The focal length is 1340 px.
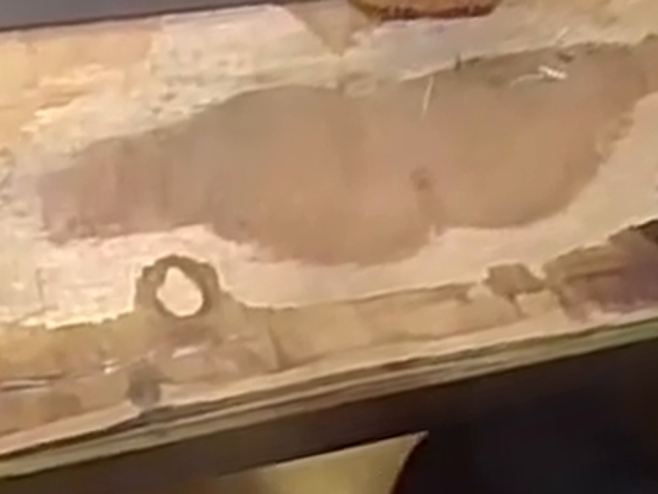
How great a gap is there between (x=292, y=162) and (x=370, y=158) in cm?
2.7

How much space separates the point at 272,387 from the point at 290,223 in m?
0.060

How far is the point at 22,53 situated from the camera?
1.524ft

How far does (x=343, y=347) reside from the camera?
41.4 centimetres

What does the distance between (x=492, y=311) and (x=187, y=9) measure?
158 mm

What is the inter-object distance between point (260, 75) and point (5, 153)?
0.301 ft

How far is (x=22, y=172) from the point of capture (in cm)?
43.6

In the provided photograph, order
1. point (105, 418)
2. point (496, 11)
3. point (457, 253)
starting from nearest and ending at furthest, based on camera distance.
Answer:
point (105, 418) < point (457, 253) < point (496, 11)

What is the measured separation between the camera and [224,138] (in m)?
0.453

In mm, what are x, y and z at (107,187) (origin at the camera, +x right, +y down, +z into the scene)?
(-73, -19, 438)

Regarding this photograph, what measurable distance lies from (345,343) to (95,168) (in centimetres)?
10.2

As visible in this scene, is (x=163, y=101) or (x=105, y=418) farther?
(x=163, y=101)

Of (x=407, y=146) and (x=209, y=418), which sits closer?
(x=209, y=418)

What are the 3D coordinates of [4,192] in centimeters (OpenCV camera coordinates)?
(-10.5, -1.8, 43.1)

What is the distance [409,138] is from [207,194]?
0.074 m

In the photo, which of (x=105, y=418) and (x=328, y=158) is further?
(x=328, y=158)

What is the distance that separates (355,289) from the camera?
42.8cm

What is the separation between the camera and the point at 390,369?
1.360 feet

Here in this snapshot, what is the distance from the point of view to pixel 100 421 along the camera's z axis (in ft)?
1.288

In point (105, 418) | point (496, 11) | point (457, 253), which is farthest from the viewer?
point (496, 11)

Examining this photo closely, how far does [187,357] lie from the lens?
15.98 inches

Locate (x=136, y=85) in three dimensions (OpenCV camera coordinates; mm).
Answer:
(-66, -56, 461)

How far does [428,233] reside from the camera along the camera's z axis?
44.2cm
